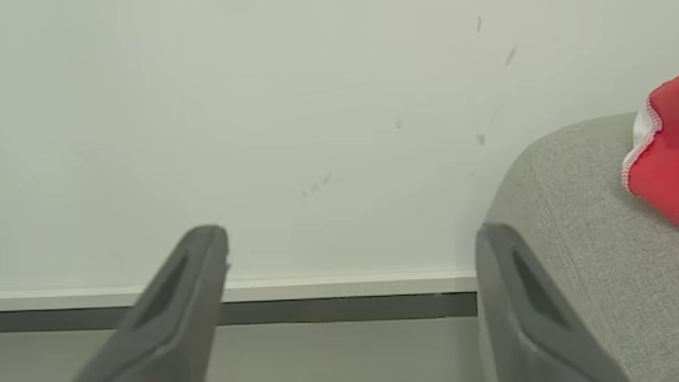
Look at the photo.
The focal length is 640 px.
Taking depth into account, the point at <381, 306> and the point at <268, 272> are 0.154 m apart.
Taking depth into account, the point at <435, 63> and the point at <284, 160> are 0.204 m apart.
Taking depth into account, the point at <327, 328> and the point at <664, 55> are 0.516 m apart.
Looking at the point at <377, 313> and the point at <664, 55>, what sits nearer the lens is the point at <664, 55>.
